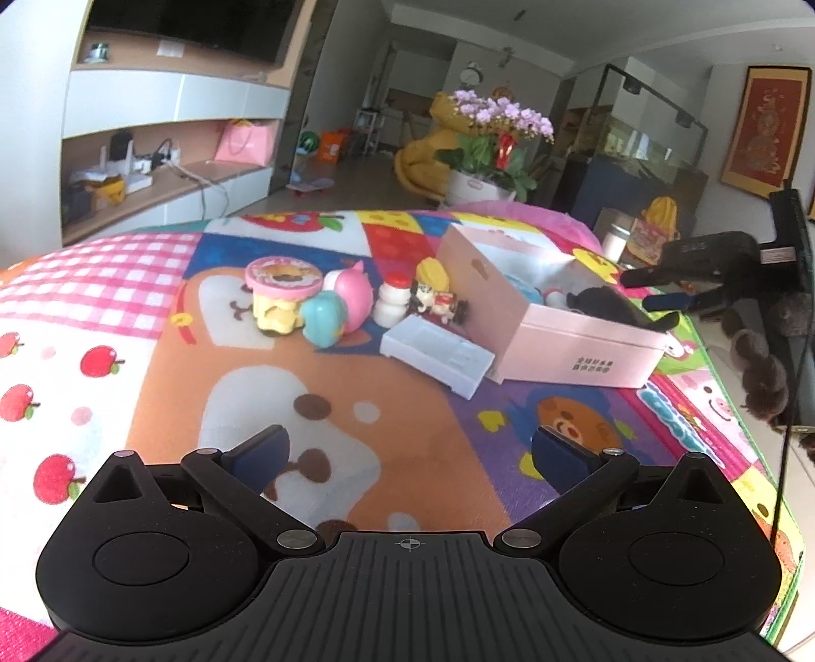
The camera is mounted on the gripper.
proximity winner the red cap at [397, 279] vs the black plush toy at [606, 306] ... red cap
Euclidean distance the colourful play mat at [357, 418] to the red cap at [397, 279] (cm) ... 12
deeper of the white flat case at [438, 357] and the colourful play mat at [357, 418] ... white flat case
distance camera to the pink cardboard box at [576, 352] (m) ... 0.30
